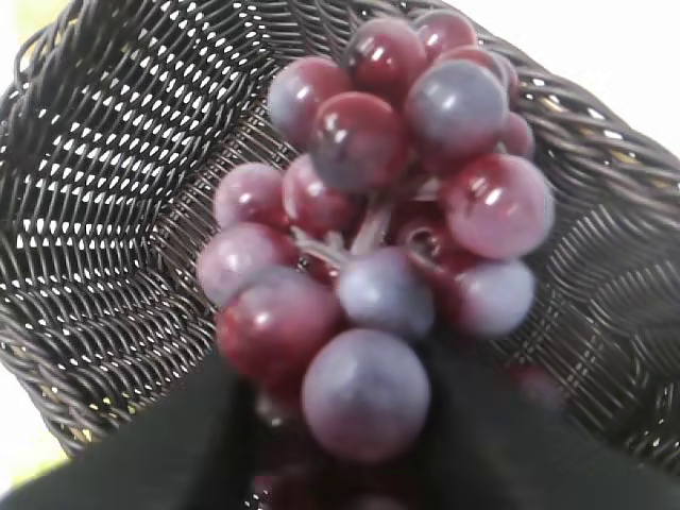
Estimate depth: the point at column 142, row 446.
The camera is 0.068m from the point at column 142, row 446.
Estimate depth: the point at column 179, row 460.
The camera is 0.064m from the point at column 179, row 460.
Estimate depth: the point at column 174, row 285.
The camera is 0.286m from the point at column 174, row 285.
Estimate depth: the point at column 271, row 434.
The camera is 0.088m from the point at column 271, row 434.
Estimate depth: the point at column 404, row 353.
The camera is 0.081m from the point at column 404, row 353.
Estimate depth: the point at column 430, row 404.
The camera is 0.079m from the point at column 430, row 404.
